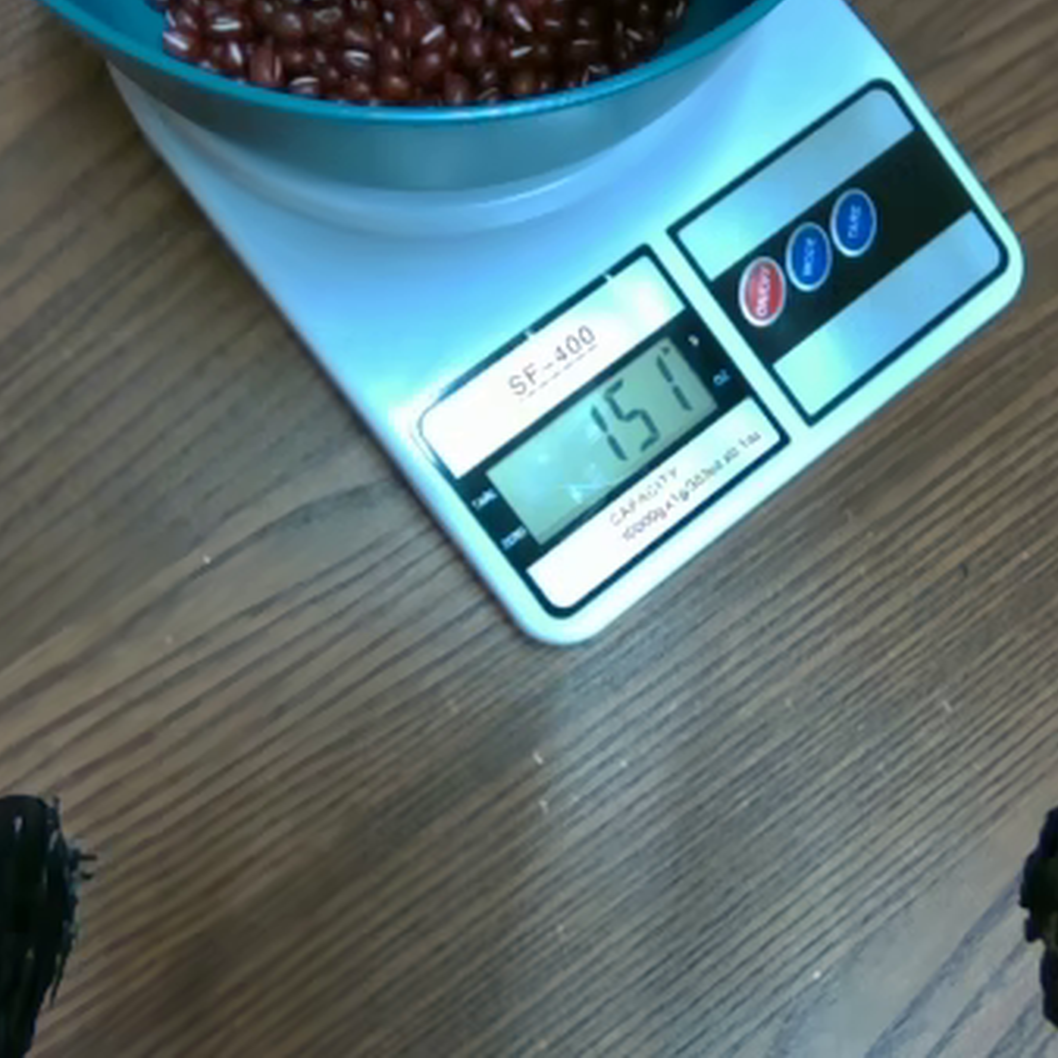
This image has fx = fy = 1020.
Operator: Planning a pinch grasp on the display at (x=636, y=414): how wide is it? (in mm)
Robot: 21 mm
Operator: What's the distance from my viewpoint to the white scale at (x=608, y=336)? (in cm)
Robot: That's 22.7 cm.
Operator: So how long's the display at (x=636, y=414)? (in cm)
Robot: 5.2 cm.
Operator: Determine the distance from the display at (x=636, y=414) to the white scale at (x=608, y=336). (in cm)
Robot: Just about 1.9 cm.
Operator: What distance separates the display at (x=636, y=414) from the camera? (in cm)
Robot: Looks like 22.7 cm.
